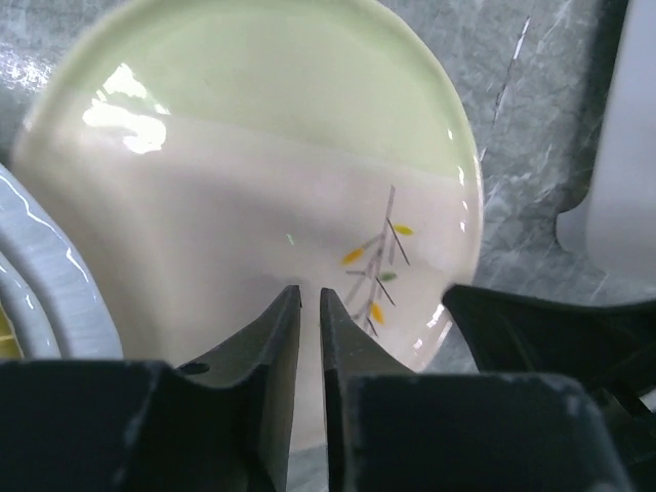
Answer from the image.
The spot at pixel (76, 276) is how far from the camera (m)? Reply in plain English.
The spot at pixel (76, 276) sits 0.115 m from the camera.
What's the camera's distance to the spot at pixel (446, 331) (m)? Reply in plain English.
From the lens, the spot at pixel (446, 331) is about 0.234 m away.
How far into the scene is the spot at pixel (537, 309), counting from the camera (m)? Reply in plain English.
Relative to the camera, the spot at pixel (537, 309) sits at a depth of 0.183 m.
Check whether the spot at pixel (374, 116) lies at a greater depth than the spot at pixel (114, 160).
Yes
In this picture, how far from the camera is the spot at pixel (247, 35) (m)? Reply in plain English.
The camera depth at the spot at pixel (247, 35) is 0.159 m.
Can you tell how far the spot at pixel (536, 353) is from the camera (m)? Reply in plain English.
The spot at pixel (536, 353) has a depth from the camera of 0.179 m.
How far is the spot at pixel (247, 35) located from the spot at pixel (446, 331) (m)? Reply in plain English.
The distance separating the spot at pixel (247, 35) and the spot at pixel (446, 331) is roughly 0.184 m.
